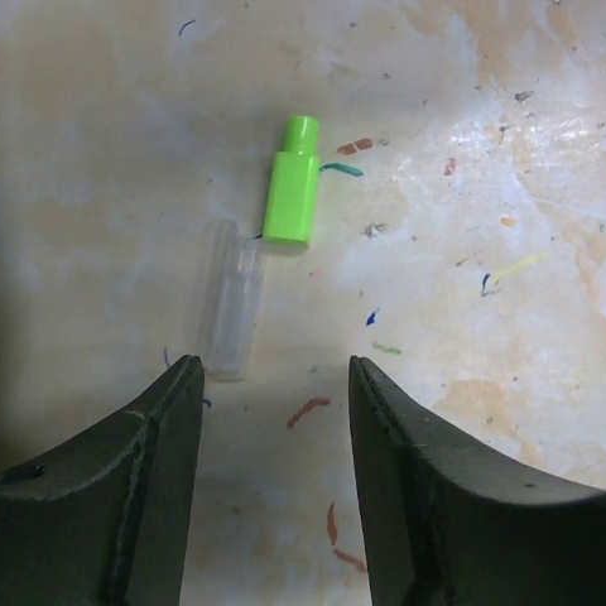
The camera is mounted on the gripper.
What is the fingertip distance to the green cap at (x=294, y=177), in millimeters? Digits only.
54
